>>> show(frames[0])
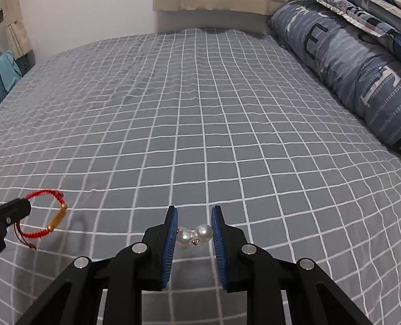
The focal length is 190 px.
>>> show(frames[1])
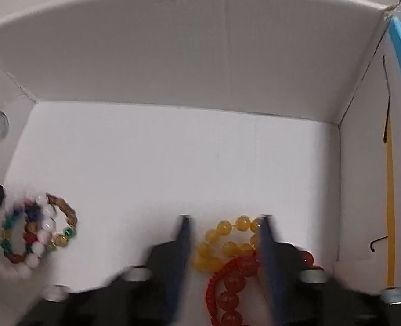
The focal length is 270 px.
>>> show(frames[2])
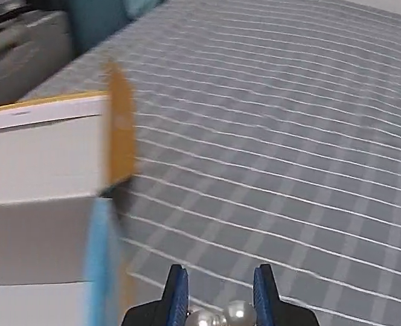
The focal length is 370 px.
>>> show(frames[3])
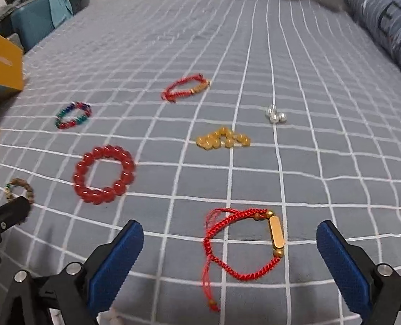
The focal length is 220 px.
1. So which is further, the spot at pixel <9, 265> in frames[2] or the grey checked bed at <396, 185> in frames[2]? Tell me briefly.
the grey checked bed at <396, 185> in frames[2]
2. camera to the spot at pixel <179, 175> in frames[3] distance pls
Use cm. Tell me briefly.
Approximately 21.3 centimetres.
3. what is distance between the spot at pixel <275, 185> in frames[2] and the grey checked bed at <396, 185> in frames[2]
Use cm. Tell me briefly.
approx 17.6 centimetres
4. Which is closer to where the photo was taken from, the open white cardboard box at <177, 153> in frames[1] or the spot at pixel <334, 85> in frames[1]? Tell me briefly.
The spot at pixel <334, 85> in frames[1], it seems.
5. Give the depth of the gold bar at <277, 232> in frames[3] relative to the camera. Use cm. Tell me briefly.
Looks like 16.5 centimetres.
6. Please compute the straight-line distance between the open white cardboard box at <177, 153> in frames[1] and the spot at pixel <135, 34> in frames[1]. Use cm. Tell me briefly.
approx 9.8 centimetres
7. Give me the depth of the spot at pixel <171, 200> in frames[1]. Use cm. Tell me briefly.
Estimated at 20.4 centimetres.
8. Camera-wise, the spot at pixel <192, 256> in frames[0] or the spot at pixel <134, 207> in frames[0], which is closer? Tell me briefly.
Looks like the spot at pixel <192, 256> in frames[0].
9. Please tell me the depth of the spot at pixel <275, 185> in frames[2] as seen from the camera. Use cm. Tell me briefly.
Close to 48.1 centimetres.
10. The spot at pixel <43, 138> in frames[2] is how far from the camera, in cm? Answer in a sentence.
I'd say 50.8 centimetres.
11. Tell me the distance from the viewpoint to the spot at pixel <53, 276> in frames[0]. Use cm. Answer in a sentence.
It's about 15.8 centimetres away.
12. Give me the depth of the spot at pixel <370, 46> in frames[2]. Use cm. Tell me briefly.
Maybe 82.8 centimetres.
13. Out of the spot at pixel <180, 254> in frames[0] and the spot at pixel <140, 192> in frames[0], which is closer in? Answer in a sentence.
That's the spot at pixel <180, 254> in frames[0].
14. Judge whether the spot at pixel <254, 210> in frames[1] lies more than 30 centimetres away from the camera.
nope
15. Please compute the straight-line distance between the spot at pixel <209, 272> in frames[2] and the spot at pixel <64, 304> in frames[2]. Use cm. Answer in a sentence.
I get 15.4 centimetres.
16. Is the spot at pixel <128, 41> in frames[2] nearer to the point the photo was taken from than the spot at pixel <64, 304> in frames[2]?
nope
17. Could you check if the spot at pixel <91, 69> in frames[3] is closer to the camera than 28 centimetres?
nope
